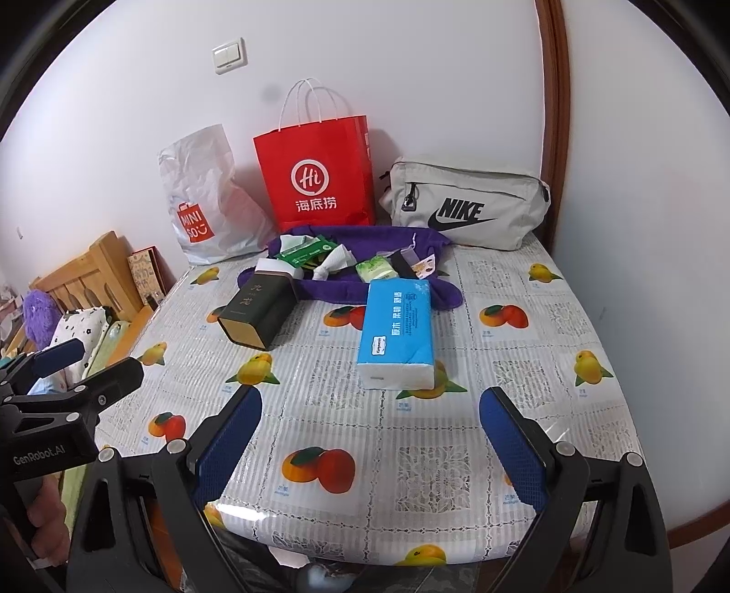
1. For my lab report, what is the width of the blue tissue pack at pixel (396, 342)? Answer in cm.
8.4 cm.
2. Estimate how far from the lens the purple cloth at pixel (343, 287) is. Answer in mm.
453 mm.
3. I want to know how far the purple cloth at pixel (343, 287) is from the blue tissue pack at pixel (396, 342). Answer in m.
0.167 m.
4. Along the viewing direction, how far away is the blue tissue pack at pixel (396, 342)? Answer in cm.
32.3 cm.
